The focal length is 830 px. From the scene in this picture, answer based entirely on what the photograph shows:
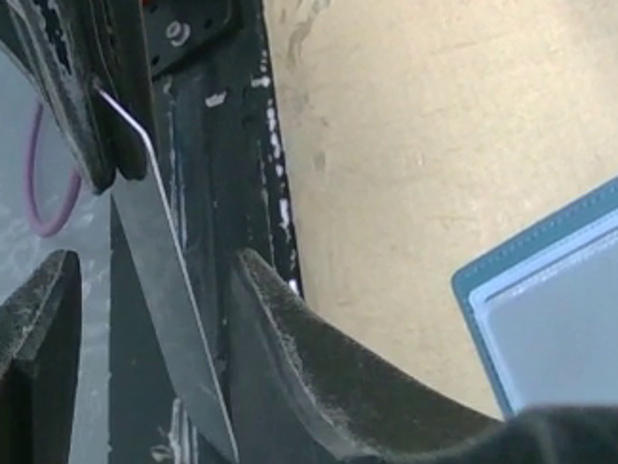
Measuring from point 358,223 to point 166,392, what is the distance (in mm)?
111

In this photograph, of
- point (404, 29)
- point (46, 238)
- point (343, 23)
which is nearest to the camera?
point (404, 29)

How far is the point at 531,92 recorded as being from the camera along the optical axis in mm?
309

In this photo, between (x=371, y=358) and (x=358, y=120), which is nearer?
(x=371, y=358)

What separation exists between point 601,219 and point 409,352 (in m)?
0.078

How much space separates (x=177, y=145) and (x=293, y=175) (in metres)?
0.082

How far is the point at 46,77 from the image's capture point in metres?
0.146

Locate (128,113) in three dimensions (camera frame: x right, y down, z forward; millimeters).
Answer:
(-34, -22, 150)

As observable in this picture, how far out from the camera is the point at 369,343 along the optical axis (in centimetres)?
31.8

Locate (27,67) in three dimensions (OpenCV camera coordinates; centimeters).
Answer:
(-5.7, -3.3, 16.0)

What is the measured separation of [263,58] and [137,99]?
0.262 metres

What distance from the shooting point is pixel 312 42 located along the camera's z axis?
0.390 m

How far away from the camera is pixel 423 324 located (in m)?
0.306

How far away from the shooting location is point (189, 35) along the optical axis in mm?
435

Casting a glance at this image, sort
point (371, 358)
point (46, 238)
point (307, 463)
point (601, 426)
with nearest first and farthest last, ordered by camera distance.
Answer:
1. point (601, 426)
2. point (307, 463)
3. point (371, 358)
4. point (46, 238)

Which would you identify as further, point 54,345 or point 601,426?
point 54,345

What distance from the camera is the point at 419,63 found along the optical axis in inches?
13.61

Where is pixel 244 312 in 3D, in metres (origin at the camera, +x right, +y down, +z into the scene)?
(-0.009, 0.011, 0.113)

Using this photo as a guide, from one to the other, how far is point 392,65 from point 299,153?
55 mm

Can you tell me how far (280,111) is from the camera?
38.8cm

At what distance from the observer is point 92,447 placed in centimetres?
38.0

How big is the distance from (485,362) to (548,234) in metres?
0.046

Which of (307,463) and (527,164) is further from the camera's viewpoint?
(527,164)
